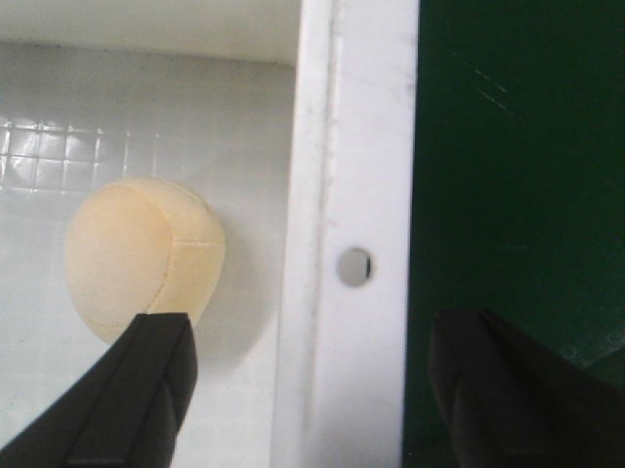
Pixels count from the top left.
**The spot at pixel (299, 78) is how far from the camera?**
10.2cm.

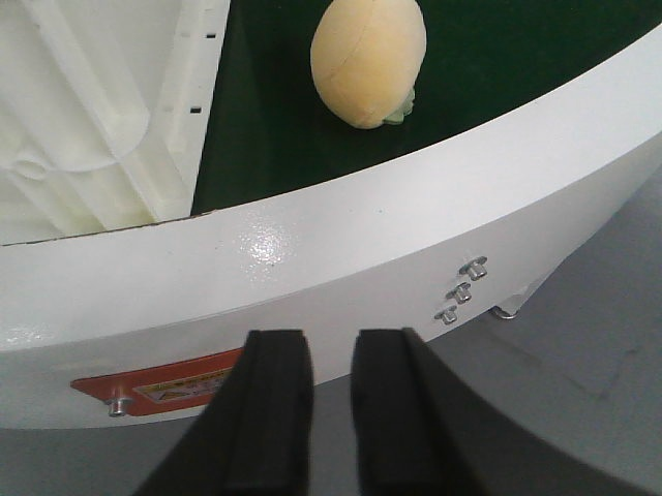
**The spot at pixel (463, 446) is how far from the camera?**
6.7cm.

